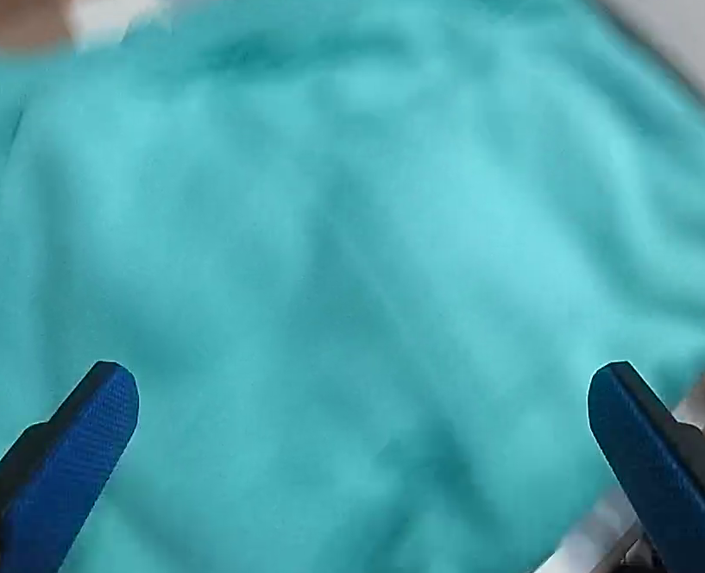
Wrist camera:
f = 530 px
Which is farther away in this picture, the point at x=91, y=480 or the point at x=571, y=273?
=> point at x=571, y=273
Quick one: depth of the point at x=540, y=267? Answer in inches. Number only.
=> 7.8
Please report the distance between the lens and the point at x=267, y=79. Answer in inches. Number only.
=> 8.7
